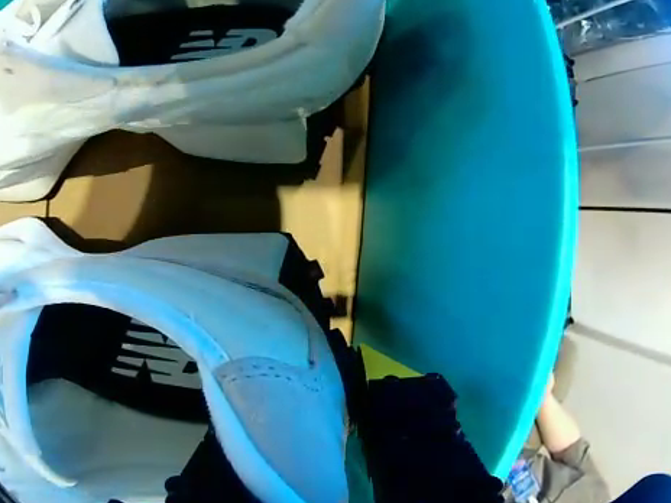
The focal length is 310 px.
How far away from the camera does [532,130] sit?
68 mm

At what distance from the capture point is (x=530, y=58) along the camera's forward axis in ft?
0.21

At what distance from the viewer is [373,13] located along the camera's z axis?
0.07 meters

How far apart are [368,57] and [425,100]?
3.6cm

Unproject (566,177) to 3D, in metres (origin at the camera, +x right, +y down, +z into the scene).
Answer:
(0.059, -0.018, 0.060)

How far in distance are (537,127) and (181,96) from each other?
0.11m

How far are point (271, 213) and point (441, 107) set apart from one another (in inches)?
4.28

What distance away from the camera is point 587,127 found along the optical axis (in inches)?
44.27

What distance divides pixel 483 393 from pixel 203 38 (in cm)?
18.7

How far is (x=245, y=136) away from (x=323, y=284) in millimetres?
97

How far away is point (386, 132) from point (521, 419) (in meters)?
0.15

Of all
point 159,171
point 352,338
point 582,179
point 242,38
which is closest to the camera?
point 242,38

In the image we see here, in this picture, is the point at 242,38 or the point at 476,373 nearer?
the point at 476,373

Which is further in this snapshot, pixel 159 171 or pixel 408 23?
pixel 159 171

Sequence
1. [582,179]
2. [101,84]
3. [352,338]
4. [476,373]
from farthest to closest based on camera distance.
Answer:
[582,179] → [352,338] → [476,373] → [101,84]

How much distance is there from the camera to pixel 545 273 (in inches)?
2.60

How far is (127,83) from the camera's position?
6.3 cm

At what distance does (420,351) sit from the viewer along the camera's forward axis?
12.1cm

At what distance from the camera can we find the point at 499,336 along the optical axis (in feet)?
0.26

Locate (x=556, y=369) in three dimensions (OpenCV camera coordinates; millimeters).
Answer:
(593, 332, 625)

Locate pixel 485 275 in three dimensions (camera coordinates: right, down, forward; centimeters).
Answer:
(4.7, 0.8, 8.8)

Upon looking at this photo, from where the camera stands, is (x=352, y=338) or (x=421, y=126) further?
(x=352, y=338)

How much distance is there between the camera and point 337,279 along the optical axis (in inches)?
7.40
